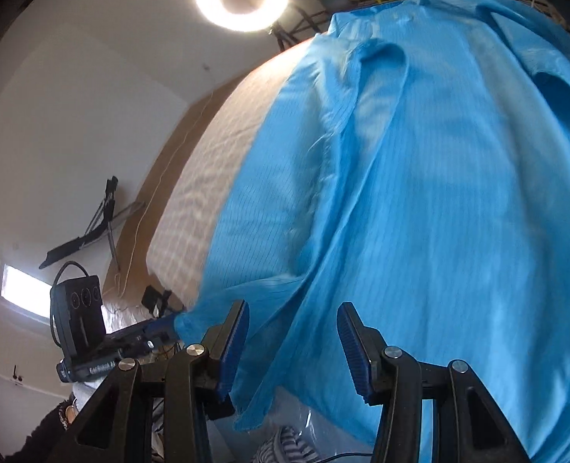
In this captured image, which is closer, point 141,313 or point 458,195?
point 458,195

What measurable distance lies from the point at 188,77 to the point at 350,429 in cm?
264.7

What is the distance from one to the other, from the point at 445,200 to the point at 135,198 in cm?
264.2

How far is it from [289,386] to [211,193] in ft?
0.964

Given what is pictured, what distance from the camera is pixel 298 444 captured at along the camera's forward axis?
0.355 m

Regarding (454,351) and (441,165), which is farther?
(441,165)

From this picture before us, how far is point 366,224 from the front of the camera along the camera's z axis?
0.516ft

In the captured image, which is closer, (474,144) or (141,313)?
(474,144)

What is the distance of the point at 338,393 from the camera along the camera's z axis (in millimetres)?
128

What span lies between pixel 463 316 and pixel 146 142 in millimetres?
2704

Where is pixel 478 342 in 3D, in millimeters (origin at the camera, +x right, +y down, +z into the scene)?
(98, 55, 81)

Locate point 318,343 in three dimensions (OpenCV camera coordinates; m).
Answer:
(0.023, 0.075, 0.147)

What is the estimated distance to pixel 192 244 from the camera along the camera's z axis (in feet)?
1.098

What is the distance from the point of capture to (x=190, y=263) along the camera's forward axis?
12.63 inches

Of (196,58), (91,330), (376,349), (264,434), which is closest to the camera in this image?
(376,349)

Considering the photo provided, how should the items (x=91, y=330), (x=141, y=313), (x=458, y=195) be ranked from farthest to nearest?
(x=141, y=313), (x=91, y=330), (x=458, y=195)

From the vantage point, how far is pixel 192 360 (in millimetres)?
70

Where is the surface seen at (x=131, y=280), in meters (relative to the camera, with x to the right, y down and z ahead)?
(-1.061, 0.325, 1.383)

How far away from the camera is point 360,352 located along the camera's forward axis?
0.252 feet

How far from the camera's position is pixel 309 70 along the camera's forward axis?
324 mm

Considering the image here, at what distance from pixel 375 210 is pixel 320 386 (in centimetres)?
12.9

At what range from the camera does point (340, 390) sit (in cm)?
12.8

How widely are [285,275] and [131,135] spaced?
8.427 feet
